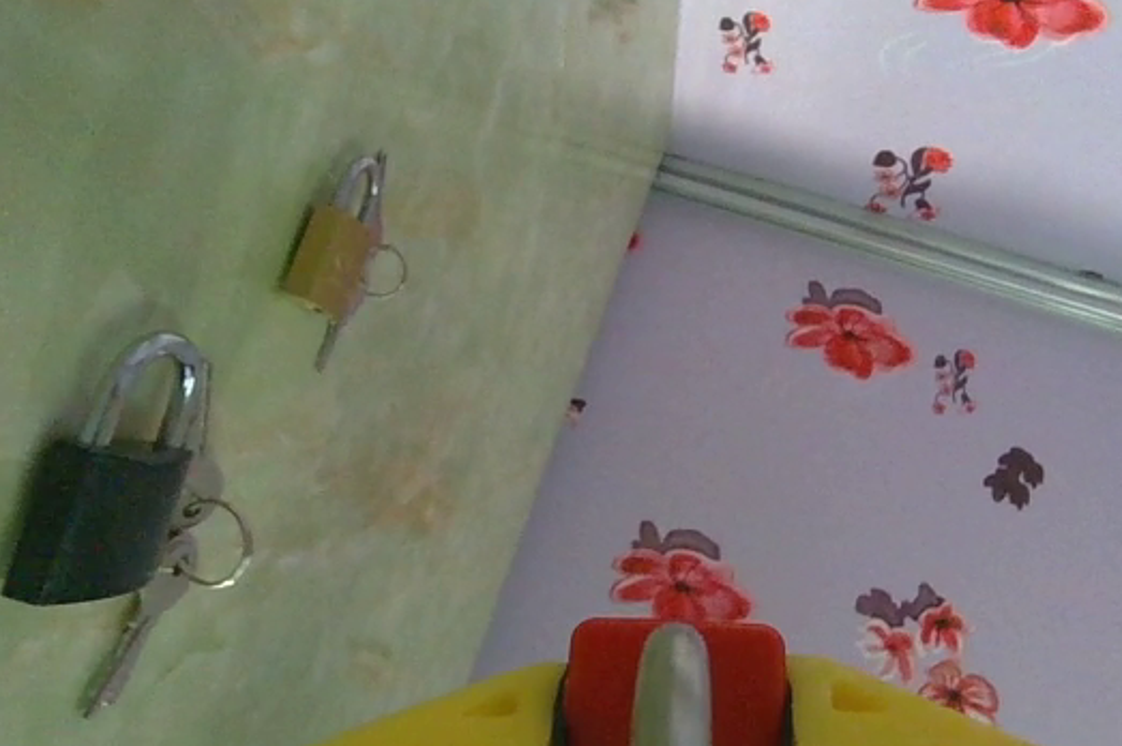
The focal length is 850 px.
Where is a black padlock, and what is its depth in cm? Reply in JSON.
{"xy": [106, 494], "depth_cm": 14.8}
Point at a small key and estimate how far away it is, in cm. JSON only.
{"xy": [172, 584], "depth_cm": 19.4}
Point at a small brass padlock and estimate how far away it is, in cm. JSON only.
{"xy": [340, 241], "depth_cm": 21.0}
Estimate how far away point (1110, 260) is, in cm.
74.7
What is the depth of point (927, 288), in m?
0.795
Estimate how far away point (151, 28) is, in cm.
14.2
